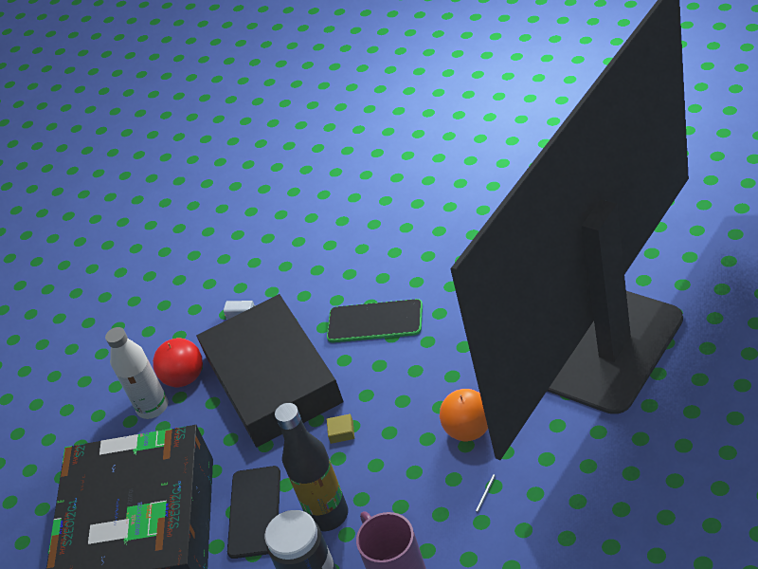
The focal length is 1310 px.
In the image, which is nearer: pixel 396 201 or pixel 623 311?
pixel 623 311

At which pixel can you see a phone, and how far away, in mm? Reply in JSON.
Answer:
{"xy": [375, 321], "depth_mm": 2076}

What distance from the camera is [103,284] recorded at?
2.281m

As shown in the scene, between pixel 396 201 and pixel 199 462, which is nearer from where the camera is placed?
pixel 199 462

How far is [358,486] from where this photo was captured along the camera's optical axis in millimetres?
1869

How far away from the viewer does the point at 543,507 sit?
1.781 metres

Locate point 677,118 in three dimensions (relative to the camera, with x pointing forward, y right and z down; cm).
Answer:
(192.7, 44.0, -24.5)

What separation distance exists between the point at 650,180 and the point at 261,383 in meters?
0.650

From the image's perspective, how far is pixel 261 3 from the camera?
2805 millimetres

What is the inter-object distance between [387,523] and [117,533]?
375mm

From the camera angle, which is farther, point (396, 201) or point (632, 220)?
point (396, 201)

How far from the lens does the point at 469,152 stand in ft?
7.632

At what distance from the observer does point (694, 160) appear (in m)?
2.193

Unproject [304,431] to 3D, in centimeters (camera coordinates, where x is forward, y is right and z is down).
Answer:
(170.9, -9.7, 19.1)

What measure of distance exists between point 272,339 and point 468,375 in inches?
12.19

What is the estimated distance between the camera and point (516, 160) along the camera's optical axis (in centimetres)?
228.5

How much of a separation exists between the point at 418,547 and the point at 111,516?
437 mm

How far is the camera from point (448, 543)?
177.2 centimetres
